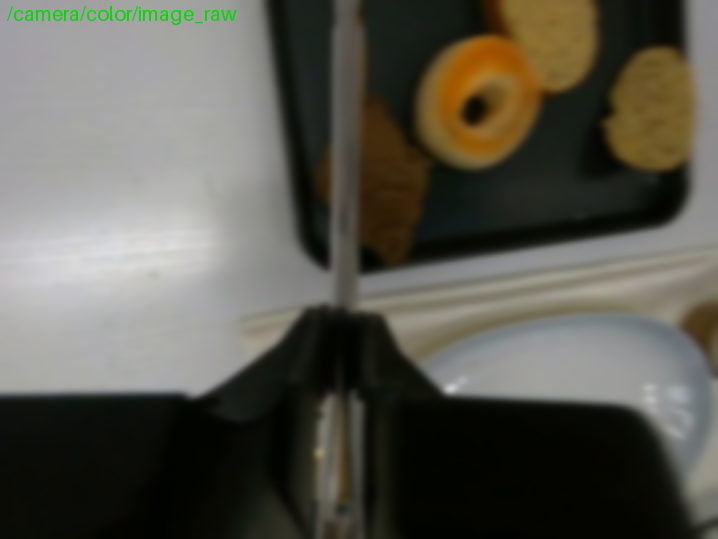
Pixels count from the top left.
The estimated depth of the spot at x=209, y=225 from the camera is 29.4 centimetres.
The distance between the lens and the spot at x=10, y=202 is 26.3 centimetres.
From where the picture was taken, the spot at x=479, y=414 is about 3.3 centimetres away.
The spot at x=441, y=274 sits 34.1 centimetres from the camera.
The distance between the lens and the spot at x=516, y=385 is 36.1 centimetres.
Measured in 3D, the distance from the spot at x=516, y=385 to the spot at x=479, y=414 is 35.8 centimetres.
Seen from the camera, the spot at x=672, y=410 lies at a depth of 39.4 centimetres.
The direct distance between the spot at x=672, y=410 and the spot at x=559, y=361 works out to 12.8 centimetres.
